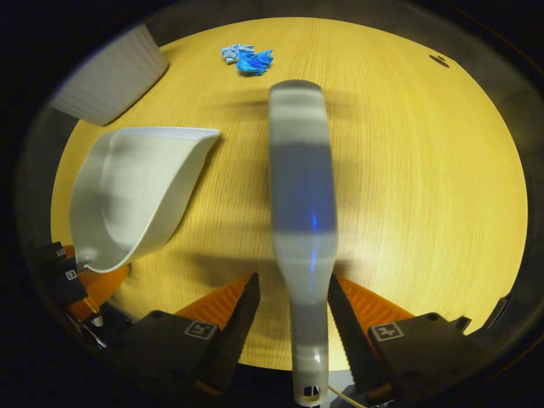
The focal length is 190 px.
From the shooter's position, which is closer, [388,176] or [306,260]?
[306,260]

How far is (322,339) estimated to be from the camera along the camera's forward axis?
0.305 feet

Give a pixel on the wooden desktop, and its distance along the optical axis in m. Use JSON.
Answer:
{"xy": [411, 171], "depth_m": 0.139}

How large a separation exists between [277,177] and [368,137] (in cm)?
10.9

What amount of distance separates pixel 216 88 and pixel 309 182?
0.598ft

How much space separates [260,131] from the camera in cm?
16.2

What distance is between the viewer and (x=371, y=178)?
14.5cm

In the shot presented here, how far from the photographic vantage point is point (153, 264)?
0.546ft

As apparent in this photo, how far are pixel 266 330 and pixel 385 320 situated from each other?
127mm

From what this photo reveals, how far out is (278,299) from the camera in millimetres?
147

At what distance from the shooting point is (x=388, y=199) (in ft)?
0.462

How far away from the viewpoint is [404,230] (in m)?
0.135

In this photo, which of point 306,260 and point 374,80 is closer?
point 306,260

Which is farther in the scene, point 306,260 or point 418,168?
point 418,168

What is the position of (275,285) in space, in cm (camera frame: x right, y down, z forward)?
(0.2, 8.0, 14.9)

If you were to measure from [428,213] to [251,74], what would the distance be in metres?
0.259

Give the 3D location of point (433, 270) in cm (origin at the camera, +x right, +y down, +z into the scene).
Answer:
(16.4, 7.6, 12.5)

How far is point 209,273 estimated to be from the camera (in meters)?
0.157
